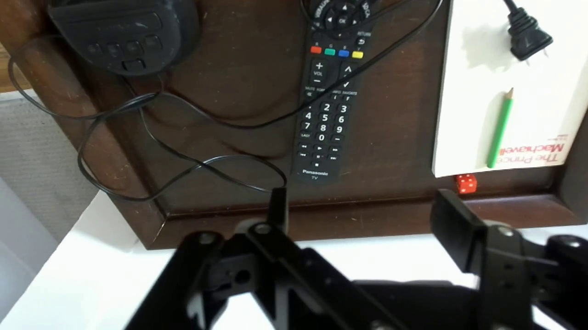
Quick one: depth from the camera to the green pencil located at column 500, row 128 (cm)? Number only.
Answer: 31.2
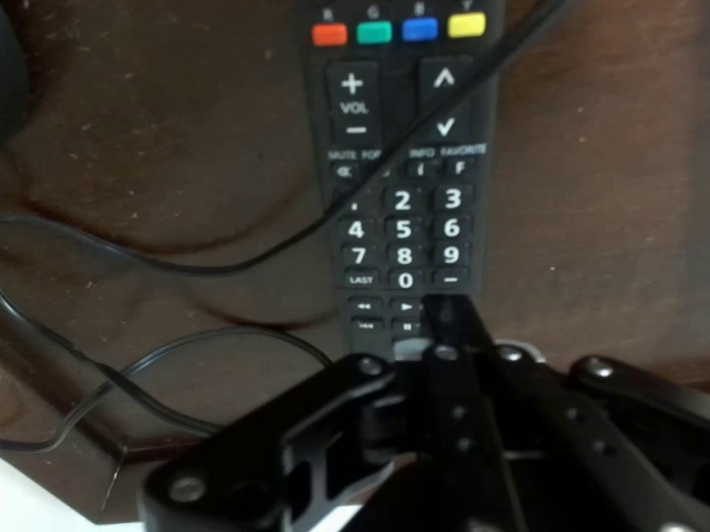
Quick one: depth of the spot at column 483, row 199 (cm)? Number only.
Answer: 15.8
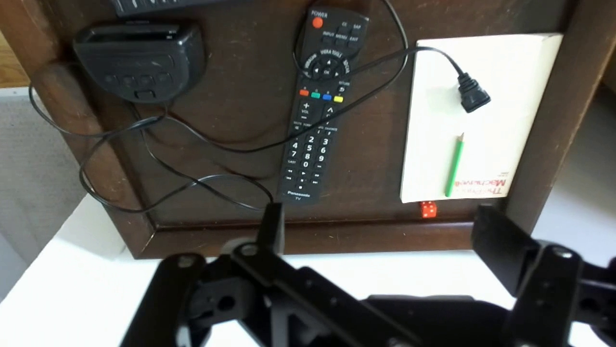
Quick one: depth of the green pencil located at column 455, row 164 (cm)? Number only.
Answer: 39.0
